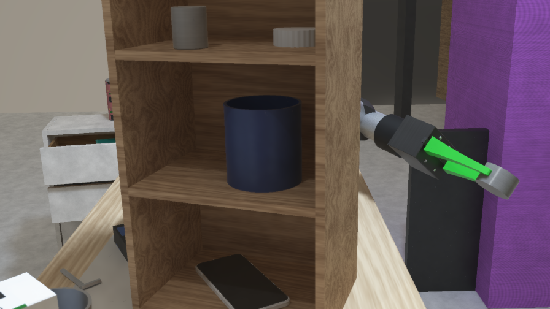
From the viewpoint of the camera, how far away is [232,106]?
26.70 inches

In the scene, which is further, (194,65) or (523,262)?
(523,262)

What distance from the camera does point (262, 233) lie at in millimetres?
822

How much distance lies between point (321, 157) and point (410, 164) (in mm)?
449

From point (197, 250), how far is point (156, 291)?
11.5 centimetres

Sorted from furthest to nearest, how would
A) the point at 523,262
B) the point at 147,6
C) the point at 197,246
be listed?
1. the point at 523,262
2. the point at 197,246
3. the point at 147,6

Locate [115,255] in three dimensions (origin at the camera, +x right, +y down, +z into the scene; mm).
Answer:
(-242, 153, 872)

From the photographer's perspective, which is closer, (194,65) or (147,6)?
(147,6)

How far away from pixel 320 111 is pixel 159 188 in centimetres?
21.8

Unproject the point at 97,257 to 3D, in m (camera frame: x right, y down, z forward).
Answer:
(-0.265, 0.155, 0.865)

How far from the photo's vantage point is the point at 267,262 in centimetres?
81.9

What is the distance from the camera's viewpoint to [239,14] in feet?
2.438

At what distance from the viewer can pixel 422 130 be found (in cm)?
91.3

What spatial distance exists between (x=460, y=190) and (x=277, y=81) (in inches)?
54.10

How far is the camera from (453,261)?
203.0cm

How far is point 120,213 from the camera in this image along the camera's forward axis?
1.033 meters

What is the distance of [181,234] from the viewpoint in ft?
2.613

